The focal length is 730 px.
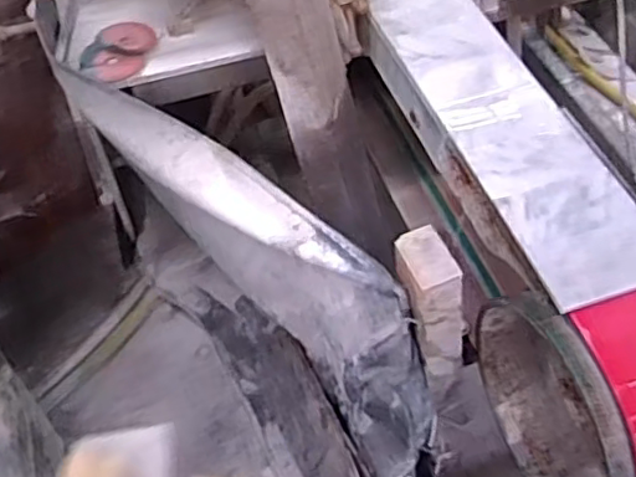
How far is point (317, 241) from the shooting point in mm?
913

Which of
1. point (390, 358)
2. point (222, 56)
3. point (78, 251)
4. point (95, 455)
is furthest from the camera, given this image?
point (78, 251)

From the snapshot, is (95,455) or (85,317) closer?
(95,455)

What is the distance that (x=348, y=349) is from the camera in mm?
1037

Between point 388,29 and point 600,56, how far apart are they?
49.09 inches

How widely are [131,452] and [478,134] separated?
1.792ft

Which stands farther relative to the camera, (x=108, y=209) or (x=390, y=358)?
(x=108, y=209)

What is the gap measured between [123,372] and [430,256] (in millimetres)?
877

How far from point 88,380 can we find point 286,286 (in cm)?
56.1

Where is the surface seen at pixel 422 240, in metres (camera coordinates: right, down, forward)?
(0.117, 0.001, 0.824)

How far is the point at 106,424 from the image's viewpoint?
1417mm

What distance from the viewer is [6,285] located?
4.893ft

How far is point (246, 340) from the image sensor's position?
149.7 cm

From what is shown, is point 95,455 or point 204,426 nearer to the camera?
point 95,455

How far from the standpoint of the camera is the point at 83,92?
1.001 metres

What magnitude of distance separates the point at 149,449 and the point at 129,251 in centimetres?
112.4

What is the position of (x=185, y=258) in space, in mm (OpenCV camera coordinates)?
(-281, 41, 1559)

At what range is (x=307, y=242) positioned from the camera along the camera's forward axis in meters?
0.917

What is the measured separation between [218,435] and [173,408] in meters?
0.102

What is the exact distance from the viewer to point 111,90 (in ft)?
3.272

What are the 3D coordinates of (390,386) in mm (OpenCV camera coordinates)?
(95, 193, 991)

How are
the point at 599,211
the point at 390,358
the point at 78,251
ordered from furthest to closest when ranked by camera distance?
the point at 78,251 → the point at 390,358 → the point at 599,211

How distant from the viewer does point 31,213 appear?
1.525 meters
